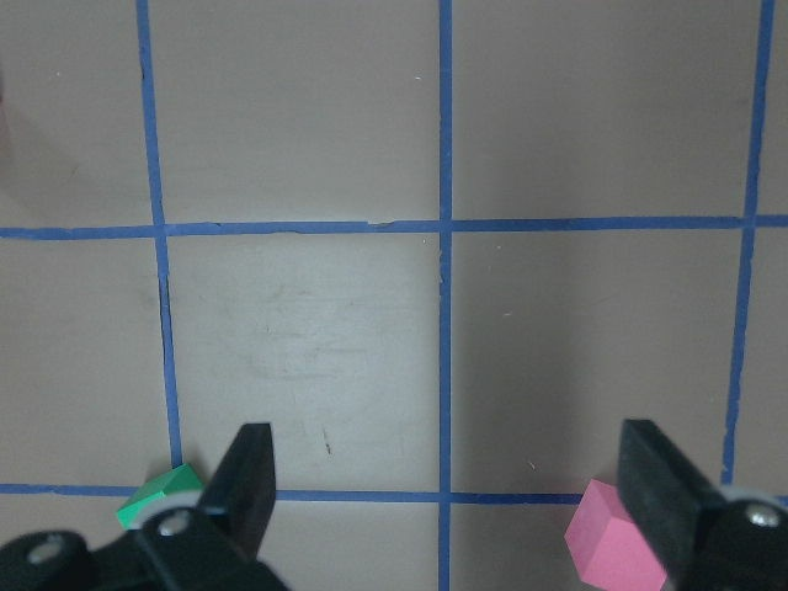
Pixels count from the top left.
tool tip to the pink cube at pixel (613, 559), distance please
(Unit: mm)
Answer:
358 millimeters
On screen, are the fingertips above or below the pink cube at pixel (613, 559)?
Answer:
above
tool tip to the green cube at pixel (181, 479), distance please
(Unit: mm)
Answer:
418 millimeters
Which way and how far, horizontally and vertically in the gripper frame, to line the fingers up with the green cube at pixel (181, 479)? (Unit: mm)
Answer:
left: 212 millimeters and down: 191 millimeters
